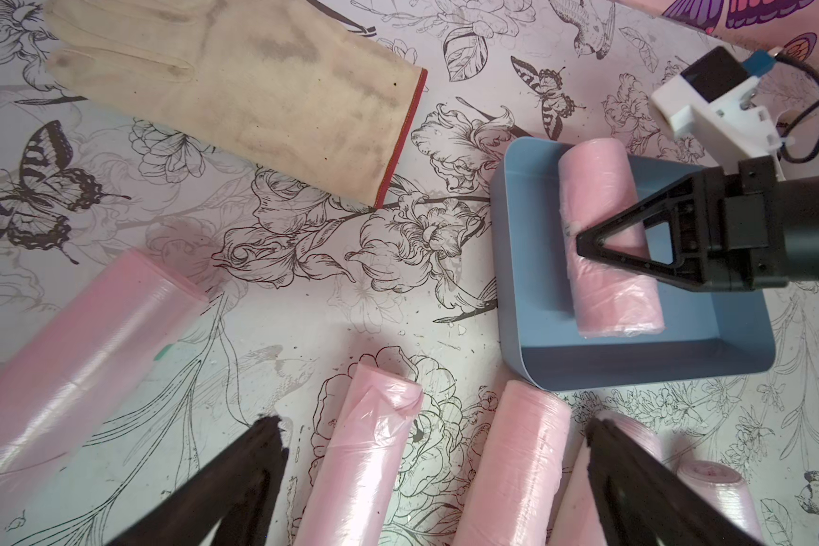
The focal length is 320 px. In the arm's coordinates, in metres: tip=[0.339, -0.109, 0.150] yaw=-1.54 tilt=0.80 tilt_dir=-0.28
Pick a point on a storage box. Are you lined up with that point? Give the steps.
Storage box: pixel (539, 284)
Going straight down, the gripper lands at: (388, 398)
Error right in the picture ≈ 0.133 m
Error up in the picture ≈ 0.077 m
Picture right, in the arm's axes = (cos(yaw), sin(yaw)) = (cos(-1.54), sin(-1.54)) = (0.031, -1.000)
Picture up, in the arm's axes = (-sin(yaw), cos(yaw)) = (1.000, 0.031)
Move = error right × picture right + error up × picture up = 0.133 × (0.031, -1.000) + 0.077 × (1.000, 0.031) = (0.081, -0.131) m
New position = tip + move = (0.339, -0.109) + (0.081, -0.131) = (0.420, -0.240) m
Length of the move = √(0.081² + (-0.131)²) = 0.154 m
Lined up (within 0.02 m)? 0.154 ≥ 0.02, so no
